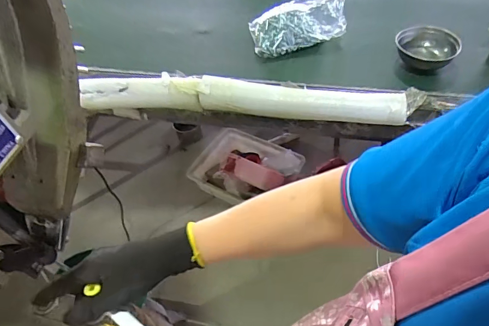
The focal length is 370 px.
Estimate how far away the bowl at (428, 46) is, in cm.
91.7
